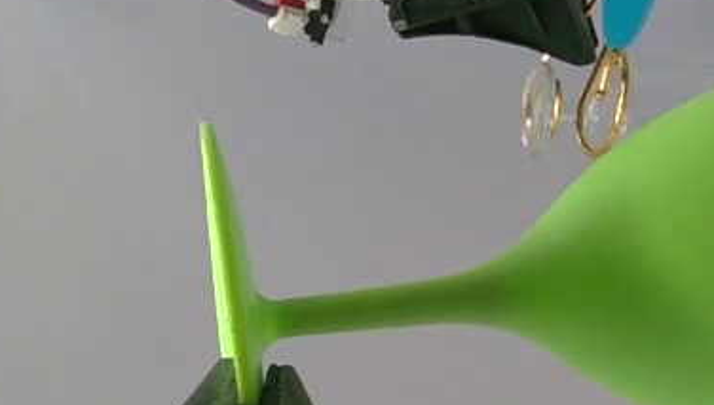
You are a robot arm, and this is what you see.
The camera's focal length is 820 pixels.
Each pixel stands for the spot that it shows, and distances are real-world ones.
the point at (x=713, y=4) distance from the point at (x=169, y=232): 0.71 meters.
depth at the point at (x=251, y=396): 0.13 meters.
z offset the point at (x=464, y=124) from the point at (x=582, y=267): 0.78 meters.
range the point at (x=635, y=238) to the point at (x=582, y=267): 0.01 meters.
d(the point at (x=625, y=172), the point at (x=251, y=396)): 0.08 meters.
